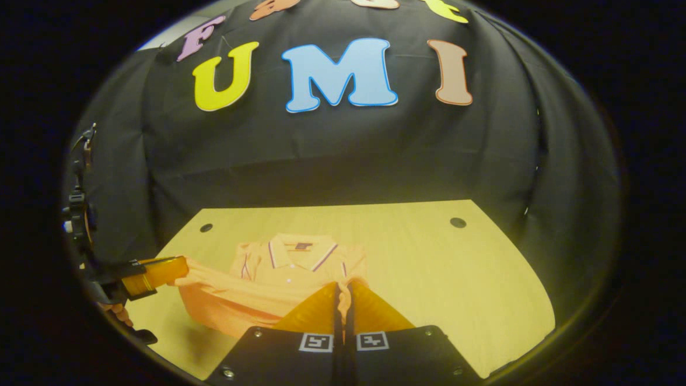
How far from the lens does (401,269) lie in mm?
363

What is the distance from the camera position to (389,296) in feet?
0.989

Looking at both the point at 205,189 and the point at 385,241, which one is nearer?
the point at 385,241

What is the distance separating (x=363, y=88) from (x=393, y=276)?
1.897ft

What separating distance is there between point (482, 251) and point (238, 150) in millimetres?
842

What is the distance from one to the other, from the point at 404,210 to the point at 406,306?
1.189 ft

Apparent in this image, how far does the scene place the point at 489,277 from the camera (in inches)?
11.29

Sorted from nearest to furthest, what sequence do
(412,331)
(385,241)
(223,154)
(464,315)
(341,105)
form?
(412,331) → (464,315) → (385,241) → (341,105) → (223,154)

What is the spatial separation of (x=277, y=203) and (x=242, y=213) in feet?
0.450

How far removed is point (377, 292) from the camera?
0.314 metres

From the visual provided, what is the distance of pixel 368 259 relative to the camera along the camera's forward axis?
398 mm

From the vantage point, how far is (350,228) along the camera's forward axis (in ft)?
1.668

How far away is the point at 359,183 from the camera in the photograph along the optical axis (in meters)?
0.611

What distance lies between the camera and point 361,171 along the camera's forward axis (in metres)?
0.594

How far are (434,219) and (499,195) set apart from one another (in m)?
0.338

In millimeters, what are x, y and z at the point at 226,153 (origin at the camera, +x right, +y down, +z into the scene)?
(-425, -174, 575)

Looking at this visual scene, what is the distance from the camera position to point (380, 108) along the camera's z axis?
0.507 metres

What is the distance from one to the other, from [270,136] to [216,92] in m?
0.323

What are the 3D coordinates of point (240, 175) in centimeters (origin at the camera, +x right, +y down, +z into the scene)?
(-37.7, -7.7, 61.3)

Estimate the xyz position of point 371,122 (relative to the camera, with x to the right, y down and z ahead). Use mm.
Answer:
(86, -246, 528)

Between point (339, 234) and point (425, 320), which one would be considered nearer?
point (425, 320)

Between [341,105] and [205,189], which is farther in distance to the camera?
[205,189]

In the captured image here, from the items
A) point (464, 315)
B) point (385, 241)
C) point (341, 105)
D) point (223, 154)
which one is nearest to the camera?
point (464, 315)
